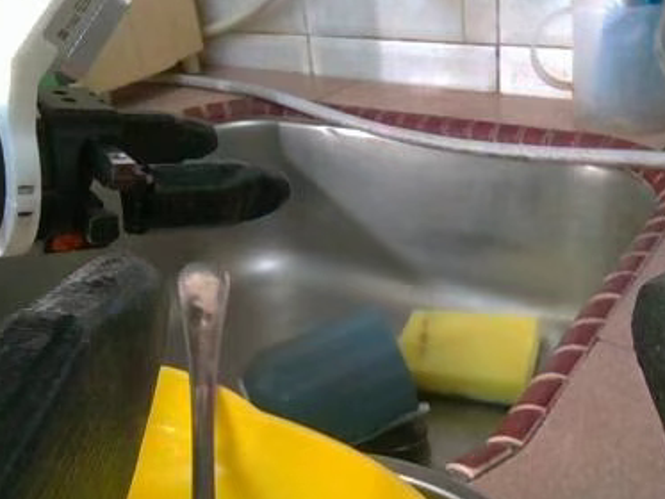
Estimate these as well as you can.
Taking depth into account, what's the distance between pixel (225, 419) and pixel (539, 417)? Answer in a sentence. They're about 127 mm apart.
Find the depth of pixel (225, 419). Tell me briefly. Around 166 mm.
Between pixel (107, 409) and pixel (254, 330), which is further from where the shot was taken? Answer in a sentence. Pixel (254, 330) is the farther one.
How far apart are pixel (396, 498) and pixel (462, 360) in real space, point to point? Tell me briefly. About 361 mm apart.
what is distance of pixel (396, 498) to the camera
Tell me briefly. Somewhere near 141 mm.
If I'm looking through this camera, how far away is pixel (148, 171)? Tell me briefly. 272 mm or so.
